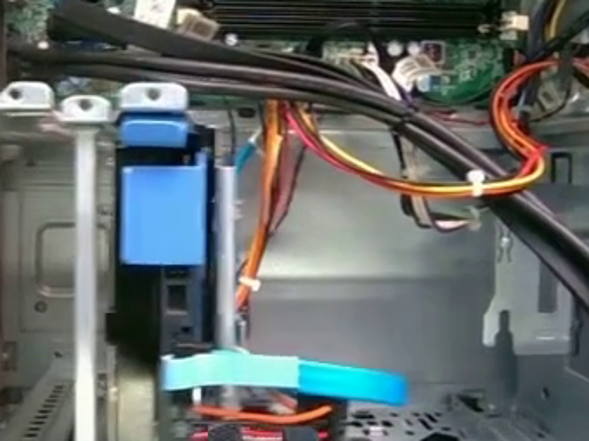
| distant one of the perforated metal floor @ <430, 436>, the disk @ <156, 217> | the perforated metal floor |
| depth at the point at <350, 140> | 34.6 cm |
| the point at <380, 12> depth estimate | 31.9 cm |
| the point at <470, 398>/the point at <241, 253> closer to camera | the point at <241, 253> |
| 3D distance between the perforated metal floor @ <430, 436> and the disk @ <156, 217> | 19.4 cm |
